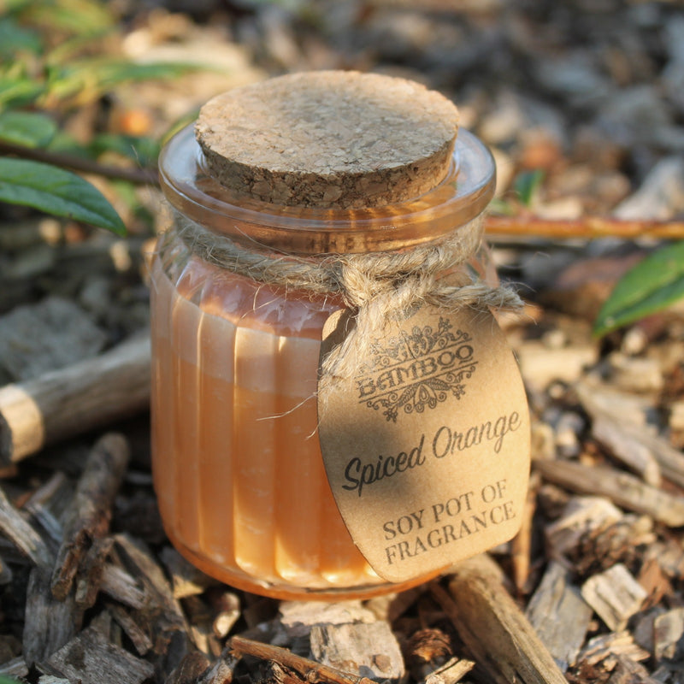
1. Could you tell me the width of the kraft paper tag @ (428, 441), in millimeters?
37mm
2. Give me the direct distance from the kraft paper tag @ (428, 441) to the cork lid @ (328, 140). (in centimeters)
5.6cm
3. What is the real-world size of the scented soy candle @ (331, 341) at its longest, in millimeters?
93mm
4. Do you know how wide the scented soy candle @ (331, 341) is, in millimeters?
61mm
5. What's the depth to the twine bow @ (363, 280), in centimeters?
21.5cm
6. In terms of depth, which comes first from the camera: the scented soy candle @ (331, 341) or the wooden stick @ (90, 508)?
the scented soy candle
